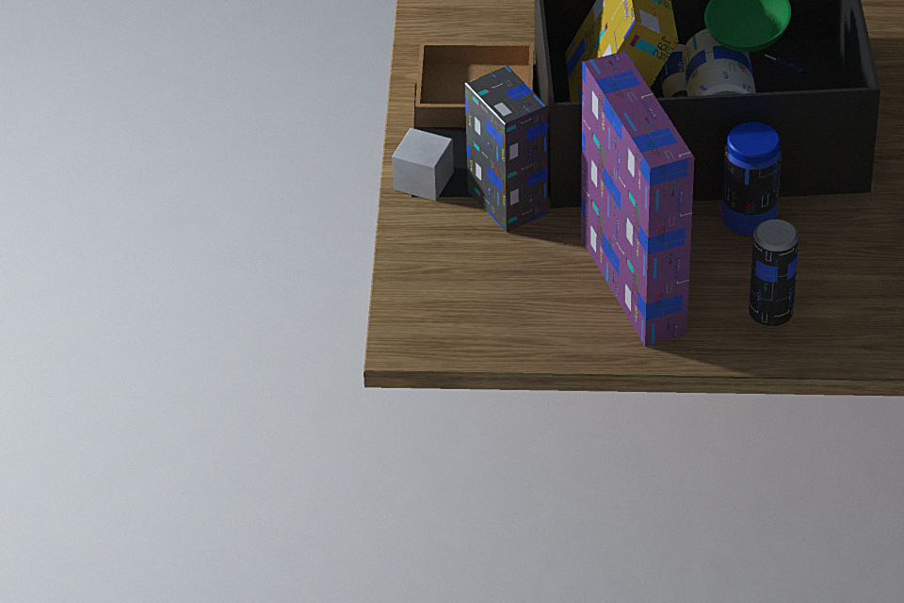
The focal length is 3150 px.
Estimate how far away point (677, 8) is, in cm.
409.0
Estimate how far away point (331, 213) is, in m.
4.964
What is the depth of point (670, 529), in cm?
448.3
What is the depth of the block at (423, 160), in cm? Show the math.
Actual size ≈ 7.9 cm
Opposite edges: (414, 194), (431, 133)
Size in pixels = sqrt((431 - 414)^2 + (194 - 133)^2) = 63 px
Depth = focal length * actual size / size in pixels = 3150 * 7.9 / 63 = 395.0 cm
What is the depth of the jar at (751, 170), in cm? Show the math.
Actual size ≈ 14.3 cm
Opposite edges: (748, 235), (754, 123)
Size in pixels = sqrt((754 - 748)^2 + (235 - 123)^2) = 112 px
Depth = focal length * actual size / size in pixels = 3150 * 14.3 / 112 = 402.2 cm
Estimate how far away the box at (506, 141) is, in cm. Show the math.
Actual size ≈ 20.6 cm
Opposite edges: (505, 66), (509, 231)
Size in pixels = sqrt((509 - 505)^2 + (231 - 66)^2) = 165 px
Depth = focal length * actual size / size in pixels = 3150 * 20.6 / 165 = 393.3 cm
